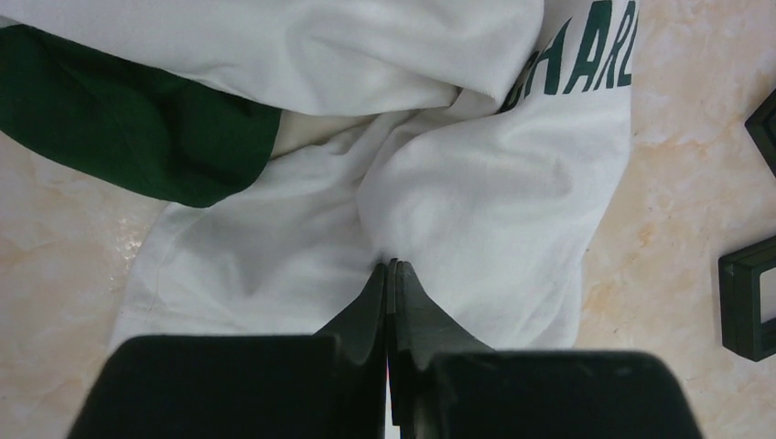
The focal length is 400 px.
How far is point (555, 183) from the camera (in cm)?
15.6
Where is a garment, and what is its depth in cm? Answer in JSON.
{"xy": [173, 139], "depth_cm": 14.6}
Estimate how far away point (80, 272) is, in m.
0.168
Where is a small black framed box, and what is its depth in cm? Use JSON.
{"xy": [748, 333], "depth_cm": 25.3}
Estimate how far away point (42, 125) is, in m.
0.130
